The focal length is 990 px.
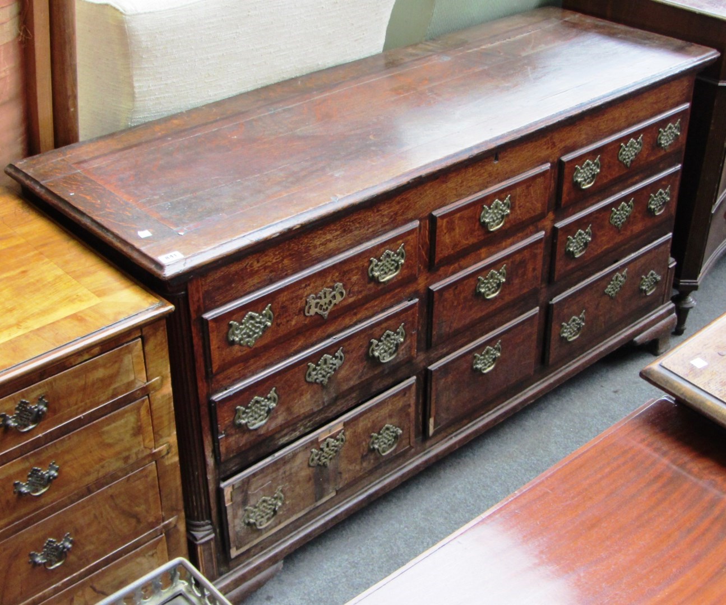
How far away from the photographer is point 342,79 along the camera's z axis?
231 centimetres

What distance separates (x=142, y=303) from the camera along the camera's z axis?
1.61 meters

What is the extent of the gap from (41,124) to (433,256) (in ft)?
2.75

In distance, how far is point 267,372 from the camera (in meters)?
1.86

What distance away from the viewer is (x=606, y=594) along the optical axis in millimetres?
1254

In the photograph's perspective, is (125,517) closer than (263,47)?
Yes

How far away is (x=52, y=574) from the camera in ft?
5.55

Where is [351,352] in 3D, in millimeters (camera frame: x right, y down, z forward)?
(-23, 101, 2014)

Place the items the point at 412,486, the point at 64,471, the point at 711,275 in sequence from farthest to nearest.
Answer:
the point at 711,275 > the point at 412,486 > the point at 64,471

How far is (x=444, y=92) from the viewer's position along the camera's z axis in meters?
2.25

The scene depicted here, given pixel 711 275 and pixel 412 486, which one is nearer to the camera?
pixel 412 486

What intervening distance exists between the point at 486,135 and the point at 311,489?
0.83m

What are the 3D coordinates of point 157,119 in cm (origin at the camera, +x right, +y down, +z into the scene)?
(-44, -39, 210)

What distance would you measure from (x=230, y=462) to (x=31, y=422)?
0.46m

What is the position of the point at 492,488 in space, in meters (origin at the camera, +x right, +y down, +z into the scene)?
(0.31, 0.45, 2.41)

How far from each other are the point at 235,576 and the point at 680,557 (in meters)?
1.00

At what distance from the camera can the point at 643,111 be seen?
2.43 meters

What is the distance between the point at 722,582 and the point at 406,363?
994 mm

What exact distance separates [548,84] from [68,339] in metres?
1.32

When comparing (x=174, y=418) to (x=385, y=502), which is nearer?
(x=174, y=418)

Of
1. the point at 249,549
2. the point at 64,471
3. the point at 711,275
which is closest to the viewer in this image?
the point at 64,471

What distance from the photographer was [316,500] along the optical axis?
211cm

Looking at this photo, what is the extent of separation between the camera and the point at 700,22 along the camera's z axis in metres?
2.60
